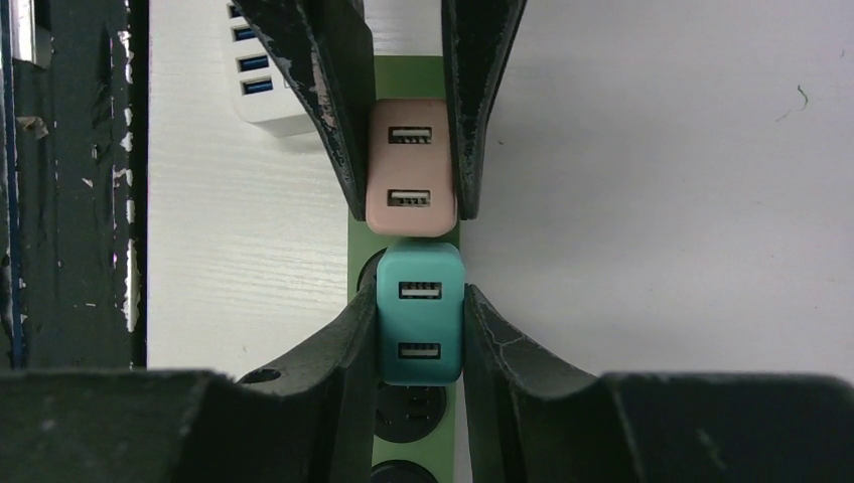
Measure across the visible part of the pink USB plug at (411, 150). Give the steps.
Actual span ~ 3.9 cm
Edge pixels: (411, 99), (411, 235)
Span in pixels = 235 - 99 = 136 px
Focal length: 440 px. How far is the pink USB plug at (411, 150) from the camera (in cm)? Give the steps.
Depth = focal length * actual span / span in pixels = 440 * 3.9 / 136 = 12.6 cm
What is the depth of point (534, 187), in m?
0.205
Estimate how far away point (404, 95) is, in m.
0.174
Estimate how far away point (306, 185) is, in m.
0.210
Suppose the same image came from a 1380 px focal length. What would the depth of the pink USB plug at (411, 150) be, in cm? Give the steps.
Depth = focal length * actual span / span in pixels = 1380 * 3.9 / 136 = 39.6 cm
